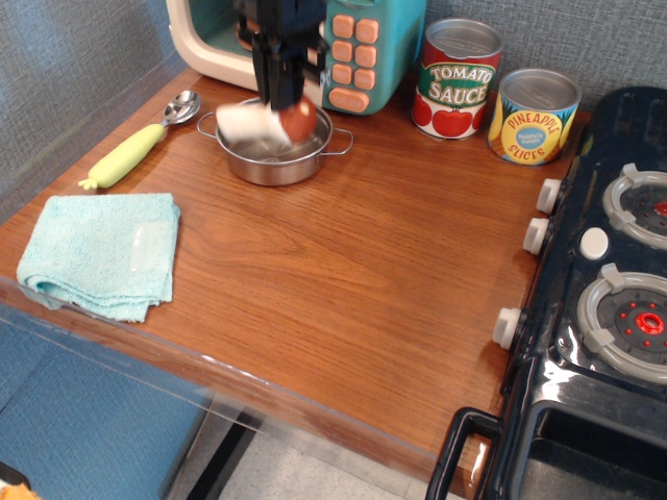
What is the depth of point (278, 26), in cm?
45.2
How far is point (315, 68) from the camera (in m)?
0.458
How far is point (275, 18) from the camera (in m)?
0.449
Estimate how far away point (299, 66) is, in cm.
46.5
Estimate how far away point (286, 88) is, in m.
0.481
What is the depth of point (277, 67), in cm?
47.0
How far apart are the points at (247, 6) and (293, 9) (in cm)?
5.5
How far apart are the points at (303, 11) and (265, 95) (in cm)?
7.5
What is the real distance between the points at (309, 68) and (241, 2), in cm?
8.8
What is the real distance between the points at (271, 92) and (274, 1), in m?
0.082
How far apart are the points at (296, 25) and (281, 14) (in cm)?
1.8
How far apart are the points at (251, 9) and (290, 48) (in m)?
0.051
